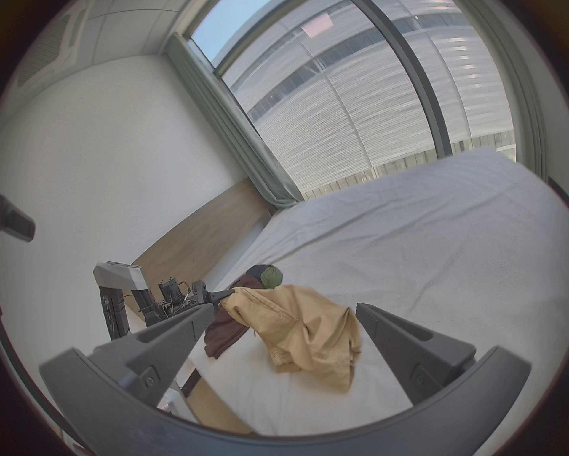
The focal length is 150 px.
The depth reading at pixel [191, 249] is 37.6 inches.
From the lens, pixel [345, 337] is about 11.7 inches away.
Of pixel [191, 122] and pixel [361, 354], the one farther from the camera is pixel [191, 122].
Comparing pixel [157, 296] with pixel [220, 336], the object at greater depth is pixel [157, 296].
